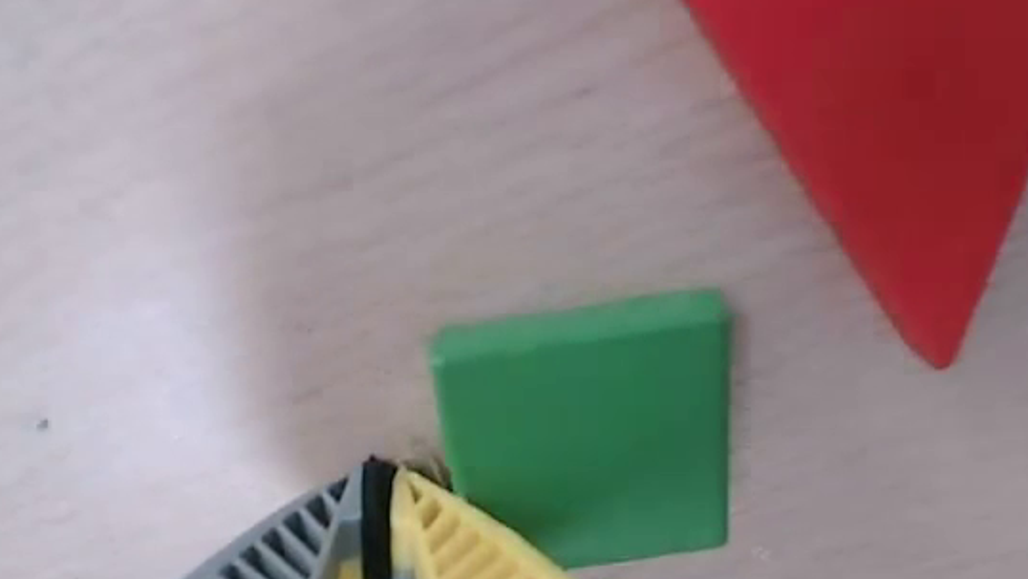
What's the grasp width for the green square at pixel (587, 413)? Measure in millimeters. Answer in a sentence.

I'd say 38 millimetres.

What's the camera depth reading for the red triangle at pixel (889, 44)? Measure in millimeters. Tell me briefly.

Looks like 96 millimetres.

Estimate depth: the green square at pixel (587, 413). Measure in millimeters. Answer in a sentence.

It's 117 millimetres away.

